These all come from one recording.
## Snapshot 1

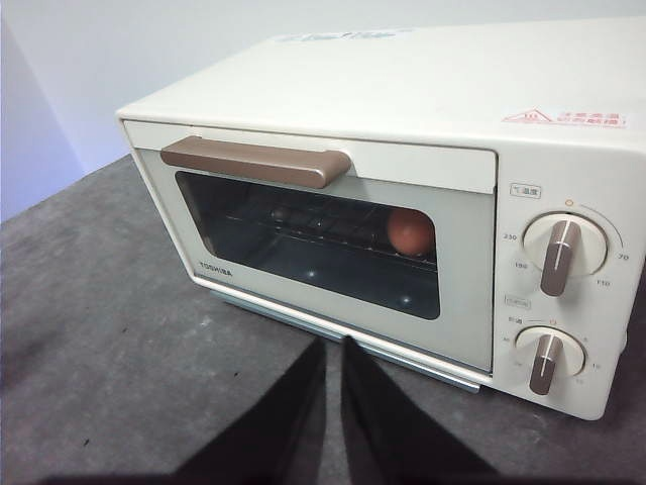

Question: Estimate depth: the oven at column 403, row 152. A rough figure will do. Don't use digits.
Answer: two hundred thirty-five millimetres

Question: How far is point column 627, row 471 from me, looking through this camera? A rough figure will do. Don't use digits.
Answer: two hundred seventy-three millimetres

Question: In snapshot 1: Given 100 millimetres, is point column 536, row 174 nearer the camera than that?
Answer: no

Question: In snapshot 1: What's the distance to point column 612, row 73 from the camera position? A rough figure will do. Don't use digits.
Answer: two hundred forty-four millimetres

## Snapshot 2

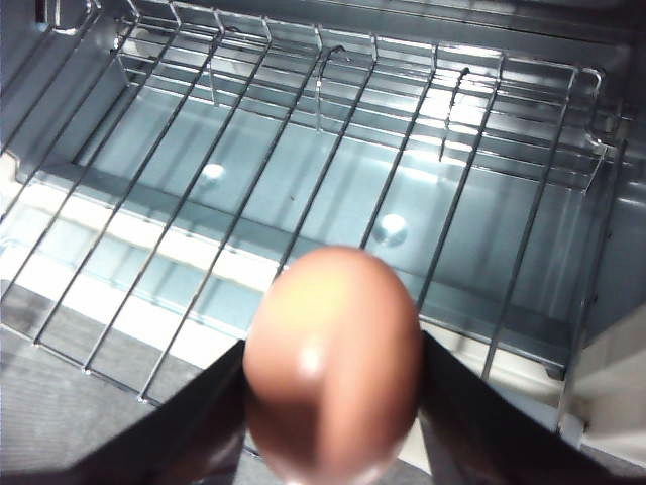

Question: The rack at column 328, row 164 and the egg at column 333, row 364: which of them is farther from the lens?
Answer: the rack

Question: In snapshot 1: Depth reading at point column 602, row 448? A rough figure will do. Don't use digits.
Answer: two hundred eighty-seven millimetres

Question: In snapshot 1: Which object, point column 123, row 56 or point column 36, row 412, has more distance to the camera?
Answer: point column 123, row 56

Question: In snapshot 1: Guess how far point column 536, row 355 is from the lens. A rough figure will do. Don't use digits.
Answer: two hundred forty-five millimetres

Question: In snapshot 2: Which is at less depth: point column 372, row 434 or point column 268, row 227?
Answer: point column 372, row 434

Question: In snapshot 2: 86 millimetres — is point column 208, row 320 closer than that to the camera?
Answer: no

